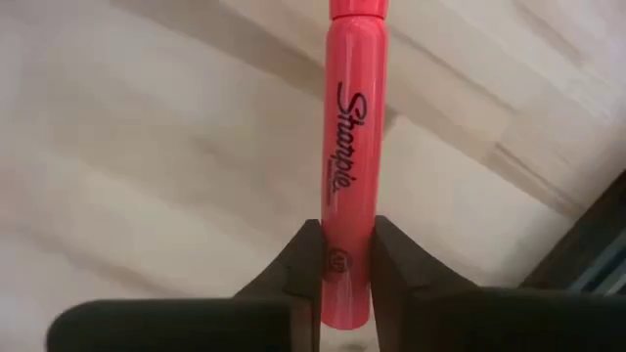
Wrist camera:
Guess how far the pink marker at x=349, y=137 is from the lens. 87 mm
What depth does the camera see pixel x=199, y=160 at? 146 mm
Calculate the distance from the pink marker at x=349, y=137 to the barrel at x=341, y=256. 35 mm
